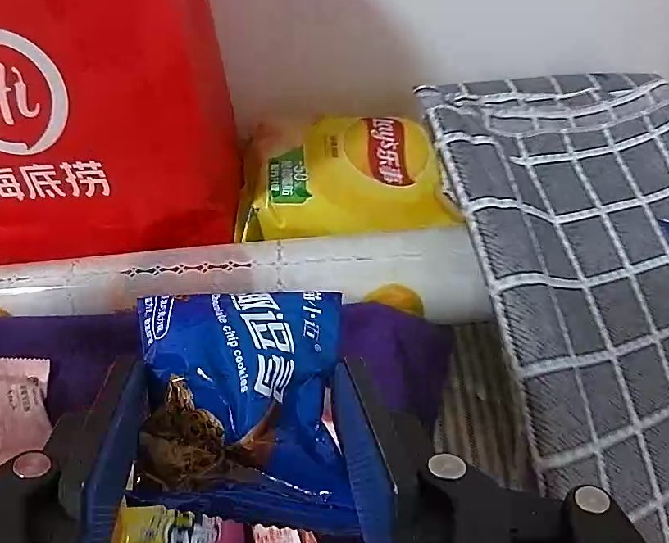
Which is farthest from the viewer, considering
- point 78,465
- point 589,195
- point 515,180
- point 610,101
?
point 610,101

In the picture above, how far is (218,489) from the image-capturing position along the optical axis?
10.2 centimetres

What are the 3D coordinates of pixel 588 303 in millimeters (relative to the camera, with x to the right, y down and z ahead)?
(142, 19, 255)

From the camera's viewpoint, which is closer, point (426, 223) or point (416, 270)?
point (416, 270)

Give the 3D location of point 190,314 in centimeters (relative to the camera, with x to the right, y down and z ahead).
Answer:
(-3.4, 1.0, 11.7)

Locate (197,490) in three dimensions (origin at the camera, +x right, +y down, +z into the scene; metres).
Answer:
(-0.028, 0.049, 0.102)

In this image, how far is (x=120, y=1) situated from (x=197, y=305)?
0.510 feet

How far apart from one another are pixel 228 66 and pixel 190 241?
0.446 feet

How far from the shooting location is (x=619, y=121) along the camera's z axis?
0.310 metres

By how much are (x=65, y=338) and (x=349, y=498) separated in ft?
0.767

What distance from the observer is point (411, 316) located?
27.6 centimetres

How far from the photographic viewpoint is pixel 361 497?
8.8 cm

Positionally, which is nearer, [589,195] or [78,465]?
[78,465]

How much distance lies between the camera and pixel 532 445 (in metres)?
0.207

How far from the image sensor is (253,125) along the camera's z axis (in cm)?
37.6

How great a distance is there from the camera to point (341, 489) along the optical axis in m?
0.105

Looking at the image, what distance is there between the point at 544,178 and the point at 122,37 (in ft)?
0.834

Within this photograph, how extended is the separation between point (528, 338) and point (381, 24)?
0.239 m

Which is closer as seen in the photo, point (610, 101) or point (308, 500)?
point (308, 500)

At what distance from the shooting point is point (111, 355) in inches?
10.87

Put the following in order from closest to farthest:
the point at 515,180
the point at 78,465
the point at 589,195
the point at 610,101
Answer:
the point at 78,465, the point at 515,180, the point at 589,195, the point at 610,101

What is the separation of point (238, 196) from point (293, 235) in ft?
0.153

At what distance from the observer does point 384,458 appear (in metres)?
0.084
